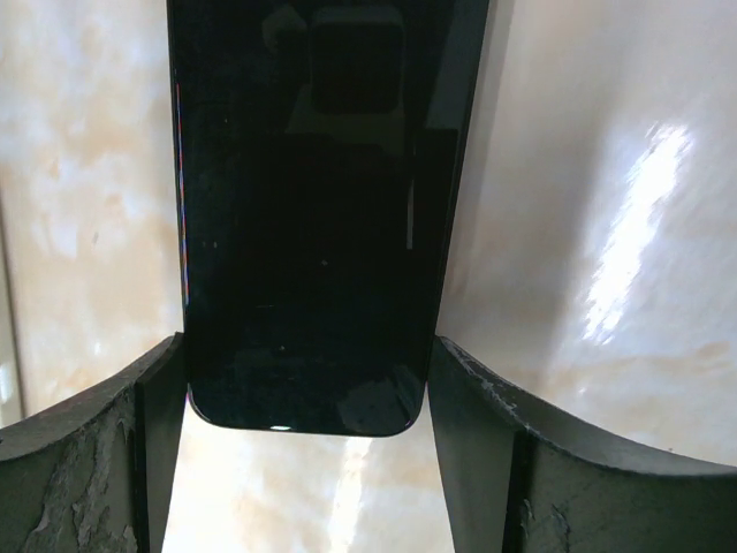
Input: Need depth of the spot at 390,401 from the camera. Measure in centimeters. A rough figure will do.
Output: 15 cm.
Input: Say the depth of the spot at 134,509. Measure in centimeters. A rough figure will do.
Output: 9 cm.
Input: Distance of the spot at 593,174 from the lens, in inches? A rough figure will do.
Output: 5 in.
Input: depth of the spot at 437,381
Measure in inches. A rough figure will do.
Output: 5 in.
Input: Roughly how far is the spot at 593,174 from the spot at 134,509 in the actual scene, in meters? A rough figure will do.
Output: 0.13 m.
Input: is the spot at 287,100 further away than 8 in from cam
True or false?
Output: False.
